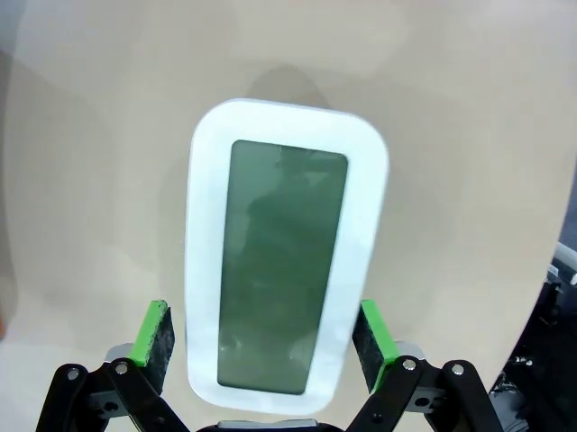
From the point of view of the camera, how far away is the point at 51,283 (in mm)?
172

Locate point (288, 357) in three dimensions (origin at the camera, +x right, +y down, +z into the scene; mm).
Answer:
(0, 57, 129)

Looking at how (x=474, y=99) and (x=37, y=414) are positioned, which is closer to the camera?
(x=474, y=99)

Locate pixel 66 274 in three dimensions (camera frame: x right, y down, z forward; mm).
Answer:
(-140, 33, 170)

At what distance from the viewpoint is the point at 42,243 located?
164mm

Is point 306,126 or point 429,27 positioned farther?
point 429,27

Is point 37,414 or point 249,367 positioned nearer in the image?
point 249,367

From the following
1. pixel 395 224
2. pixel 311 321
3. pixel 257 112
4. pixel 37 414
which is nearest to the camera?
pixel 257 112

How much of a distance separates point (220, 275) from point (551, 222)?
0.200 meters

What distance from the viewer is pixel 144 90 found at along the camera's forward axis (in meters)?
0.142

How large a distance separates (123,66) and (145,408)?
15.3 cm

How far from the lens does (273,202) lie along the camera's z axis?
0.111 m

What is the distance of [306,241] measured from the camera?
115 mm

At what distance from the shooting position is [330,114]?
0.103 meters

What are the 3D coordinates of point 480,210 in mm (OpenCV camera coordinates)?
(105, -7, 159)

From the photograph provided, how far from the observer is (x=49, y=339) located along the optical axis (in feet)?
0.611

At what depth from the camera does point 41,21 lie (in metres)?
0.126

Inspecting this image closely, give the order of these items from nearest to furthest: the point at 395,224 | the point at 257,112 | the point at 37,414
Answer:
1. the point at 257,112
2. the point at 395,224
3. the point at 37,414

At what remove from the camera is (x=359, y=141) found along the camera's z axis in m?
0.104

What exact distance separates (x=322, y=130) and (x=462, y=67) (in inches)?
3.88

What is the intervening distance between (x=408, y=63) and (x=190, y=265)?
13.5 centimetres

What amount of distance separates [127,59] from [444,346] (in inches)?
9.82

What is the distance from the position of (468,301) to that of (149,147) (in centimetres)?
20.1
